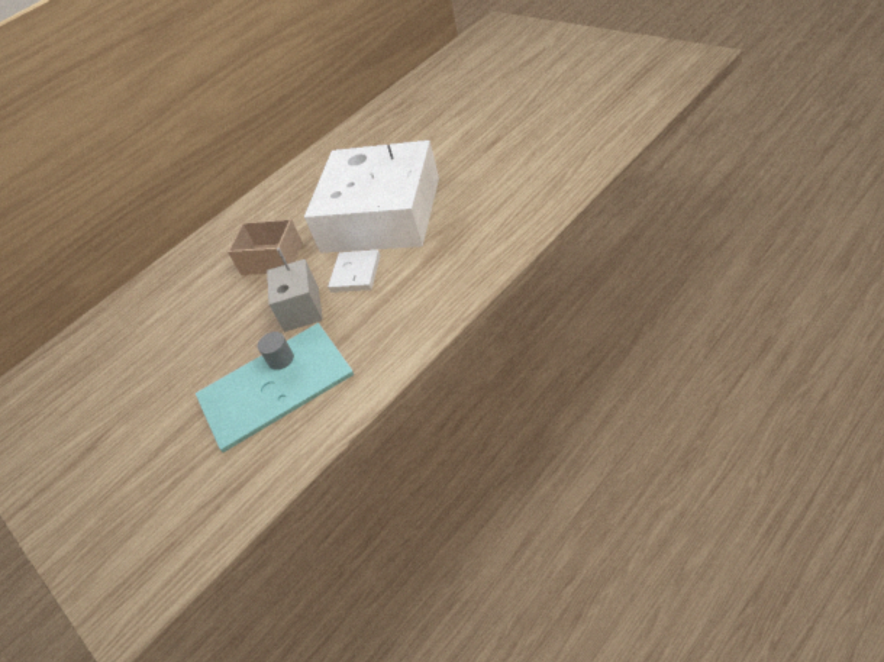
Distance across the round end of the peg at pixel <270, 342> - 4.0 centimetres
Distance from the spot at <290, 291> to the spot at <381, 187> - 23.5 centimetres
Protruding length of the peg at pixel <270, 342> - 3.8 centimetres
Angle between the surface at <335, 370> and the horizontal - 1°
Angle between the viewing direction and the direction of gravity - 44°
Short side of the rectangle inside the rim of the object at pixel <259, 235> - 6.7 centimetres
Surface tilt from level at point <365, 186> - 0°
